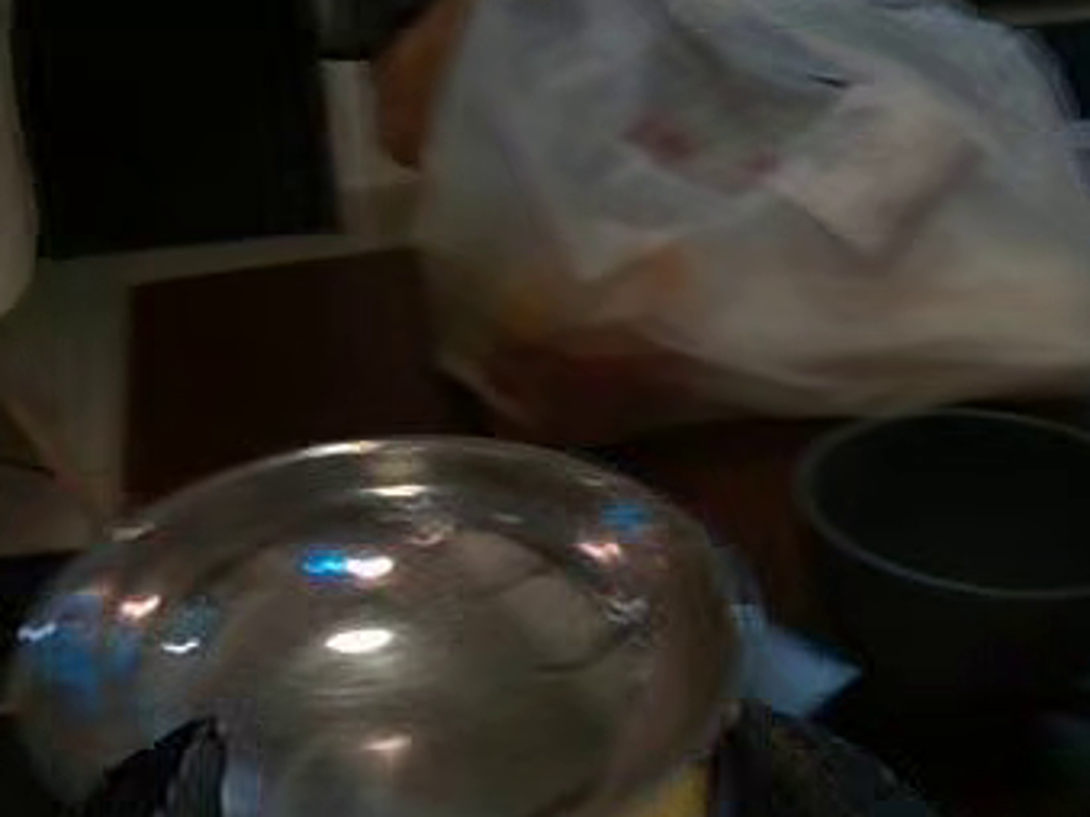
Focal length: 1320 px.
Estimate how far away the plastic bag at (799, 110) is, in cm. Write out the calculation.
Real size ≈ 23.8 cm
Endpoints: (429, 146), (1053, 86)
Size in the image = √((1053 - 429)² + (146 - 86)²) = 627 px
Distance = focal length · real size / size in the image = 1320 · 23.8 / 627 = 50.1 cm
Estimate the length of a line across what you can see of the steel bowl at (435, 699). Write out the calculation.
Real size ≈ 15.7 cm
Endpoints: (21, 722), (734, 683)
Size in the image = √((734 - 21)² + (722 - 683)²) = 714 px
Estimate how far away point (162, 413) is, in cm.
57.0
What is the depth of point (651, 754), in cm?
28.7
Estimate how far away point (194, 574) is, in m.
0.344
